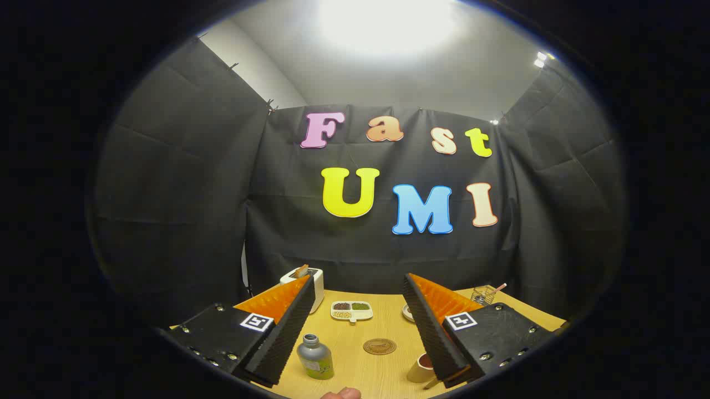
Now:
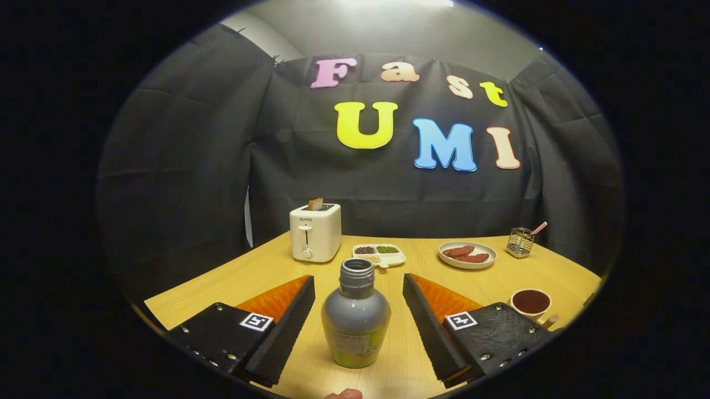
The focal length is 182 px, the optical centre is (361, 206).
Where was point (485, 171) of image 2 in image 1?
[461, 231]
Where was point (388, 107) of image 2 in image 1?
[370, 173]
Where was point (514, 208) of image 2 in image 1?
[488, 262]
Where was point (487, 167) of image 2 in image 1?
[463, 227]
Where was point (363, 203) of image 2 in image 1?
[345, 265]
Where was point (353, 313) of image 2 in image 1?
[310, 362]
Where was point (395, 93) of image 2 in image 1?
[379, 156]
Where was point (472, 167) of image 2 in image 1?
[448, 229]
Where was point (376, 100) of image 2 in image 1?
[360, 165]
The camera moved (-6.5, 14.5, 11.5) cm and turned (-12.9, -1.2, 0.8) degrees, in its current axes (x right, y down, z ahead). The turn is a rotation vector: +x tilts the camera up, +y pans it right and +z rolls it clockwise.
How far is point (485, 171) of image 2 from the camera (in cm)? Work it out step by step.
Same point in image 1: (461, 231)
Lens distortion: too large to triangulate
Estimated depth ≈ 73.1 cm
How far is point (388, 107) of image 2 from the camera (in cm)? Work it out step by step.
Same point in image 1: (370, 173)
Lens distortion: too large to triangulate
Estimated depth ≈ 73.9 cm
